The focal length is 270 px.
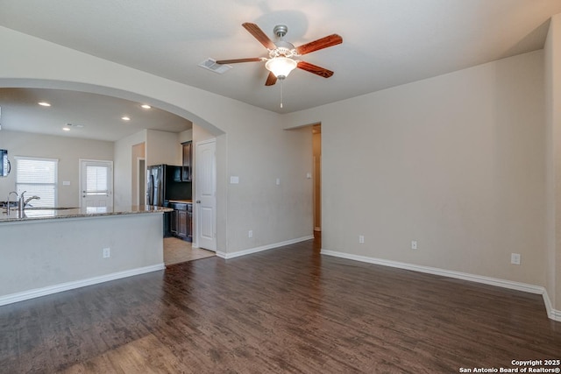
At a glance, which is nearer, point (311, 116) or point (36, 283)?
point (36, 283)

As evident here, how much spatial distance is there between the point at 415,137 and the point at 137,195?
7268 mm

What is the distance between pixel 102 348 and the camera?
2059mm

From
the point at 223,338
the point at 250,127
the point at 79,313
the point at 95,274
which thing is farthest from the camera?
the point at 250,127

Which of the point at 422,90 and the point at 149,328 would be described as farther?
the point at 422,90

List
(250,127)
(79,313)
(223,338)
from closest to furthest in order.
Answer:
(223,338)
(79,313)
(250,127)

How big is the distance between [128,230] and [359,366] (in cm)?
334

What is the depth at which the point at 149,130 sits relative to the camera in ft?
23.0

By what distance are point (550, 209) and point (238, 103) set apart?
4.34m

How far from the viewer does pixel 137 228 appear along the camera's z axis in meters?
3.87

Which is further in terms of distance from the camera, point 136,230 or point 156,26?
point 136,230

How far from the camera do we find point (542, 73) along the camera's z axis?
3.02 meters

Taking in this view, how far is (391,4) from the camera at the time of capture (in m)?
2.24

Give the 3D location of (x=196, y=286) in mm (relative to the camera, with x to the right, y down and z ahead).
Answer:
(-1028, 1227, 3340)

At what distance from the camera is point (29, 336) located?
221 centimetres

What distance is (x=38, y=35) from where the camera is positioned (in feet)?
8.80

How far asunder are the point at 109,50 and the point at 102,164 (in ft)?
22.6

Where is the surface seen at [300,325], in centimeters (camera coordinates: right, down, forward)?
(17, 122, 239)

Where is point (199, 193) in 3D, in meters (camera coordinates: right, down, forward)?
(-1.64, 0.12, 5.51)

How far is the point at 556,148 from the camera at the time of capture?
241 centimetres

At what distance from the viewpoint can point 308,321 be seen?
2.47m

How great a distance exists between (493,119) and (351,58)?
191cm

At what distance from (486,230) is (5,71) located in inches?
215
